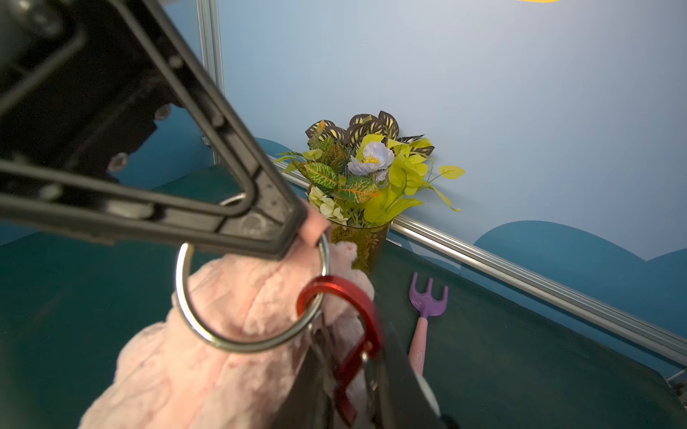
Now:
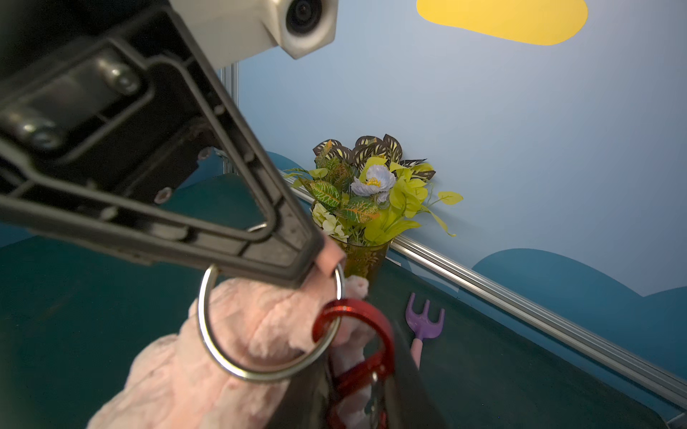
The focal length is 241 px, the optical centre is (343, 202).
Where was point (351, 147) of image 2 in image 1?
[345, 127]
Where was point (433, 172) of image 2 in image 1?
[431, 147]
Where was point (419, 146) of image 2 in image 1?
[416, 122]
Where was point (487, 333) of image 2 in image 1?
[491, 307]
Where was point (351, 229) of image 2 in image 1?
[350, 212]
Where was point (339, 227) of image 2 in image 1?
[338, 210]
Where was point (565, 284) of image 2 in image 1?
[568, 253]
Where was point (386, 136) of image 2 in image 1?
[382, 113]
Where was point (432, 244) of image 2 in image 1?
[432, 223]
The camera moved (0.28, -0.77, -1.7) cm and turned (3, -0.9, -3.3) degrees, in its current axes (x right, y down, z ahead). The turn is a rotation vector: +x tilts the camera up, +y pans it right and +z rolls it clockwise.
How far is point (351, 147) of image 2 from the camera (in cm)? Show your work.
Match in image 1: (345, 127)
Lens distortion: small
Corrected for the turn = (345, 127) rotated by (-3, 0.9, 3.3) degrees = (353, 141)
Shift in y = 141 - 147 = -6 px, too small to triangulate
Estimated depth ≈ 59.9 cm
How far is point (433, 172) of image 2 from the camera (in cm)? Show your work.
Match in image 1: (431, 147)
Lens distortion: small
Corrected for the turn = (431, 147) rotated by (-3, 0.9, 3.3) degrees = (437, 165)
Shift in y = 165 - 172 = -7 px, too small to triangulate
Estimated depth ≈ 49.5 cm
